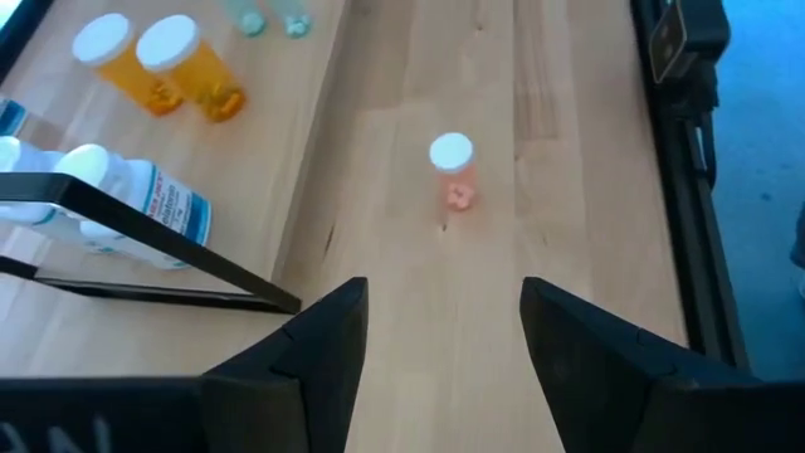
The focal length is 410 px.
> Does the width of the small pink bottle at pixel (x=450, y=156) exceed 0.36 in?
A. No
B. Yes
B
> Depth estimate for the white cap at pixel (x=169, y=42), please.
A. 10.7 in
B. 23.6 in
A
